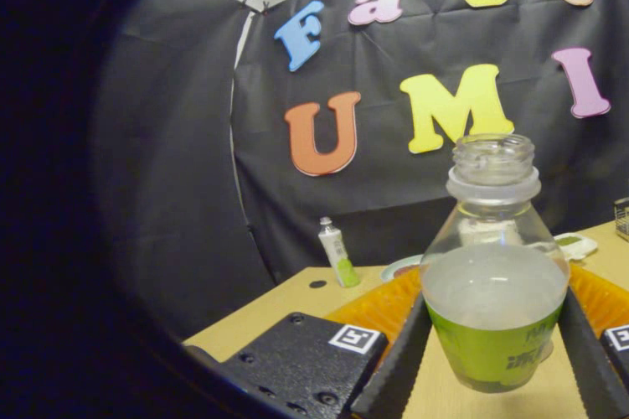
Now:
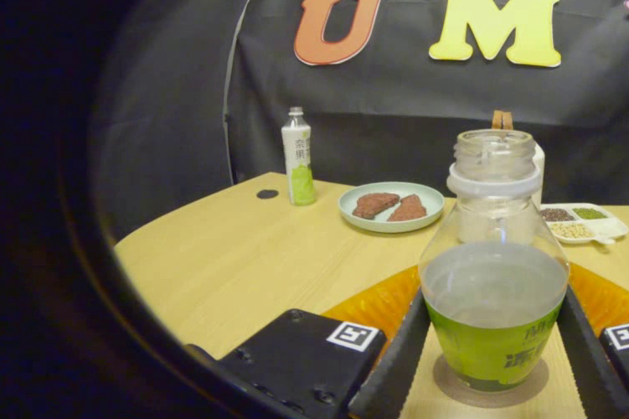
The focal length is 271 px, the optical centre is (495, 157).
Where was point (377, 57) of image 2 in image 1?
[368, 160]
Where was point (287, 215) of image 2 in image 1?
[347, 297]
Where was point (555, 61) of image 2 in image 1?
[510, 129]
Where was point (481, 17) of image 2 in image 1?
[440, 107]
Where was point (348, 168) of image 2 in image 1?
[376, 254]
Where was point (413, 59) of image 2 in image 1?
[398, 157]
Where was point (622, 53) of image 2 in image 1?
[561, 102]
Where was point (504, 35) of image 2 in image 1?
[464, 118]
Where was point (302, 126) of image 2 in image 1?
[334, 231]
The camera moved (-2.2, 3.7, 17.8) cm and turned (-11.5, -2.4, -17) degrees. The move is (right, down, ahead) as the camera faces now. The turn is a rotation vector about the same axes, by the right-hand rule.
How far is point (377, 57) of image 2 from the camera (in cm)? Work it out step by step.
Same point in image 1: (368, 160)
Lens distortion: too large to triangulate
Estimated depth ≈ 62.8 cm
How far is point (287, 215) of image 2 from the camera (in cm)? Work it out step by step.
Same point in image 1: (347, 297)
Lens distortion: too large to triangulate
Estimated depth ≈ 38.6 cm
